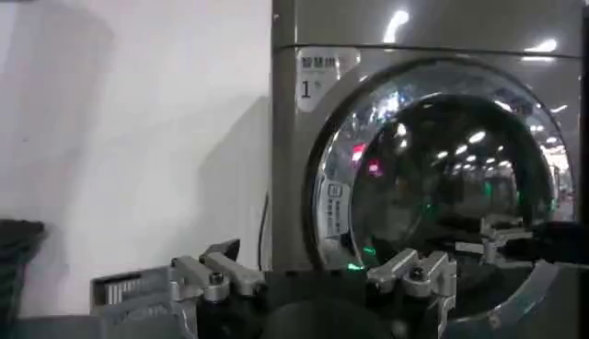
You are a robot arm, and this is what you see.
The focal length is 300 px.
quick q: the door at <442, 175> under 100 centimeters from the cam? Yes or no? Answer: Yes
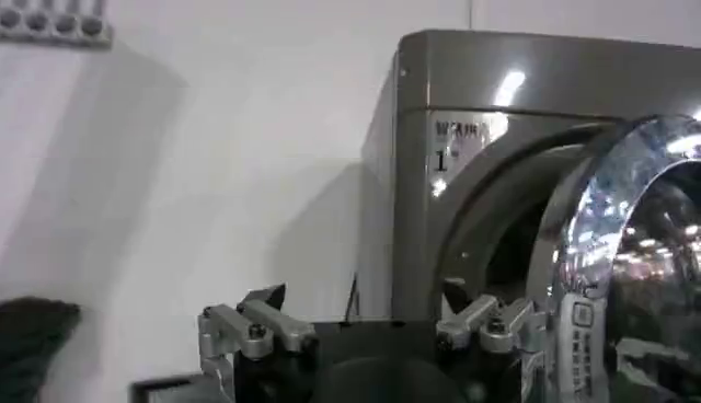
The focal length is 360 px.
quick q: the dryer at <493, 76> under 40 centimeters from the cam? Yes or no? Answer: No
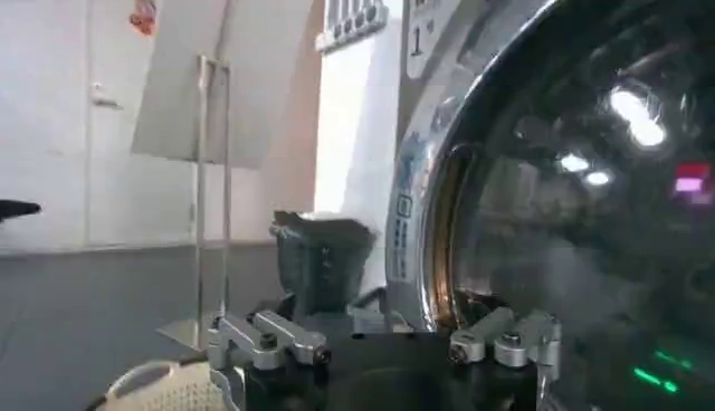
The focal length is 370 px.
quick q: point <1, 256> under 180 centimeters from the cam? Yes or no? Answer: No
